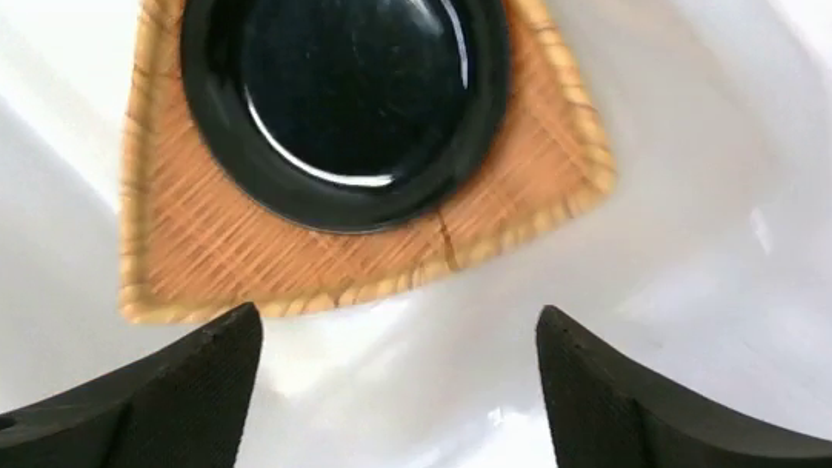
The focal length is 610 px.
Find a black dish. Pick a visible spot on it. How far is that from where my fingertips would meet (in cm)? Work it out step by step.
Where the fingertips would meet: pixel (397, 316), depth: about 14.9 cm
Black dish: pixel (348, 43), depth: about 26.3 cm
Forward = object depth - fingertip depth = 26.3 - 14.9 = 11.4 cm
Right of the fingertips: about -2.6 cm
Down from the fingertips: about -10.4 cm
Distance = sqrt(forward^2 + right^2 + down^2) = sqrt(11.4^2 + (-2.6)^2 + (-10.4)^2) = 15.6 cm
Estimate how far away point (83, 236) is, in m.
0.33
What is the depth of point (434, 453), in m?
0.35
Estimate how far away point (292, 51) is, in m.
0.27
